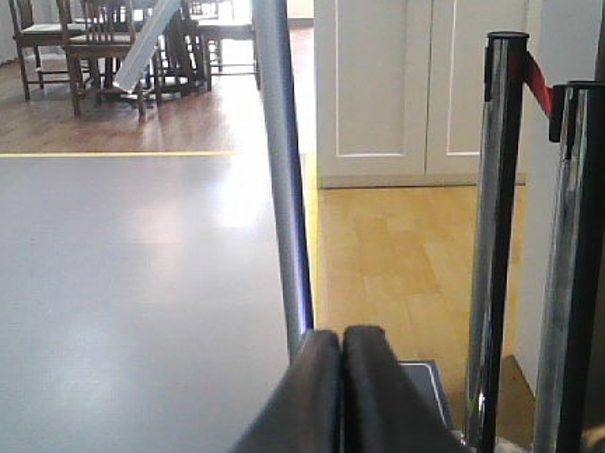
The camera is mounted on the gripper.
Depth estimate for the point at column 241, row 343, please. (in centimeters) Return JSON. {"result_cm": 183.0}
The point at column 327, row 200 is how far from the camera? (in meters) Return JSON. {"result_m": 2.630}
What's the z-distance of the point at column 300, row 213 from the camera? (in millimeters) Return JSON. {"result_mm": 546}
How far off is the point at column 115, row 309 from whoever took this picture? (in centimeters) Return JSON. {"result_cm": 203.3}
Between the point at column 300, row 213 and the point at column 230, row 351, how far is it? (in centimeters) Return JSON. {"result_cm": 130.3}
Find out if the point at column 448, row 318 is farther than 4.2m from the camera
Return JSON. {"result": false}
